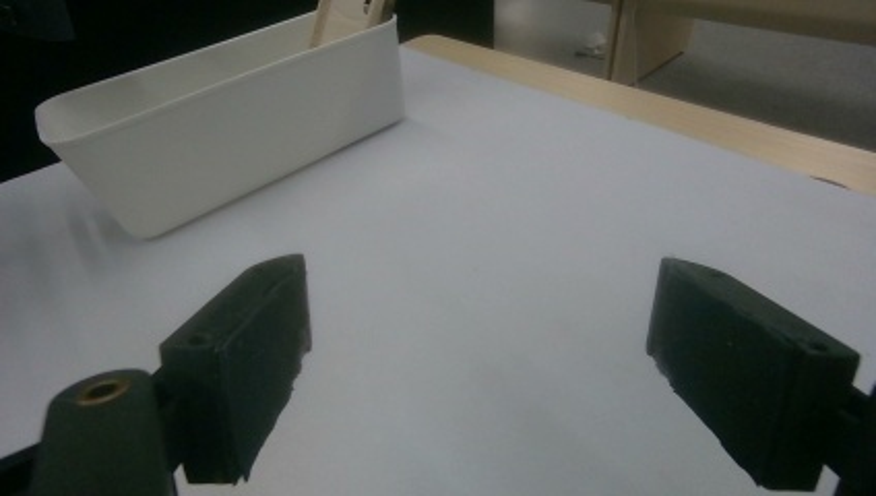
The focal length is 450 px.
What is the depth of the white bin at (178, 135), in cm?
34.1
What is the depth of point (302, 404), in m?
0.236
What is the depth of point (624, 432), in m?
0.207
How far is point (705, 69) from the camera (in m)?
1.914
